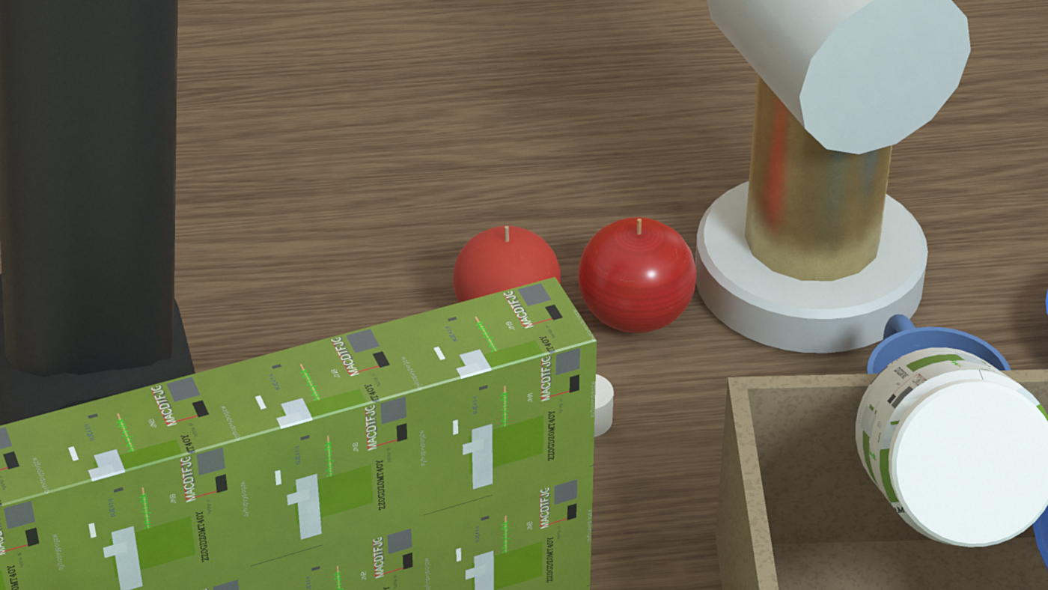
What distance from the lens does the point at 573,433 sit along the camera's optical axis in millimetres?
1175

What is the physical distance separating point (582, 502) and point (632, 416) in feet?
0.620

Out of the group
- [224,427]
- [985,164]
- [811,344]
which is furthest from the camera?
[985,164]

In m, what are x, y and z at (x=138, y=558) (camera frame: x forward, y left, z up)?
(1.111, 0.179, -0.122)

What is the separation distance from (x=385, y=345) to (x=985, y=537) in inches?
11.68

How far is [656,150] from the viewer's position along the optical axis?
1584 millimetres

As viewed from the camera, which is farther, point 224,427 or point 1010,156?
point 1010,156

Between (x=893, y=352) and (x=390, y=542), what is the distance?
330 millimetres

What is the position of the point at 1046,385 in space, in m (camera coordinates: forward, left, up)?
(1.241, -0.270, -0.047)

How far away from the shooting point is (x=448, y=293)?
1475 mm

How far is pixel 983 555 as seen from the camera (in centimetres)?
130.5

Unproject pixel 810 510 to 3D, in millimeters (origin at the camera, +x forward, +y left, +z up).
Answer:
(1295, -155, -116)

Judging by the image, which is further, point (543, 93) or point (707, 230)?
point (543, 93)

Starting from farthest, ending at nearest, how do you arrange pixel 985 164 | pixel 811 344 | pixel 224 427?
1. pixel 985 164
2. pixel 811 344
3. pixel 224 427

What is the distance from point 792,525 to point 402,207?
1.222 feet

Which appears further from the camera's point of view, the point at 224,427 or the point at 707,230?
the point at 707,230

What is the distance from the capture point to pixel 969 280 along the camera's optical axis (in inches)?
58.45

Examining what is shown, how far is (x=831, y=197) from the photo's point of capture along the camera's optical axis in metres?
1.389

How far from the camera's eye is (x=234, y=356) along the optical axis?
143.2 cm

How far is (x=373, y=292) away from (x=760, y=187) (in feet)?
0.815

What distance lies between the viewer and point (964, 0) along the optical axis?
1.719 m

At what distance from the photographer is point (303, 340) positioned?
1.442 m

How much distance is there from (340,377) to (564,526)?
0.535ft
